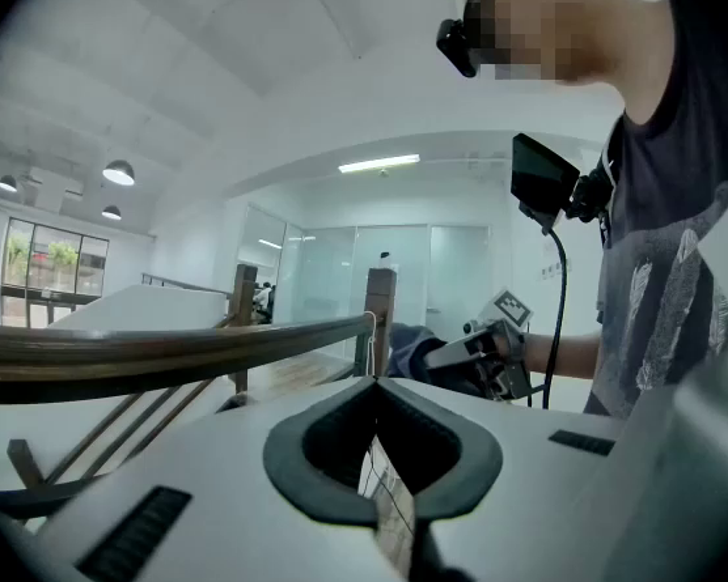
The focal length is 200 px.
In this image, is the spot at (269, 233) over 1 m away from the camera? yes
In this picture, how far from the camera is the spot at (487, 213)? About 2.42 m from the camera.
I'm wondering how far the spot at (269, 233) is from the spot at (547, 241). 3.71 m
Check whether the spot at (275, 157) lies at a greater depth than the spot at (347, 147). yes
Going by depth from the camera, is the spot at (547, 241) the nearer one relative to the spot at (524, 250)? yes
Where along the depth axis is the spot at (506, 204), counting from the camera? 2.30 m.
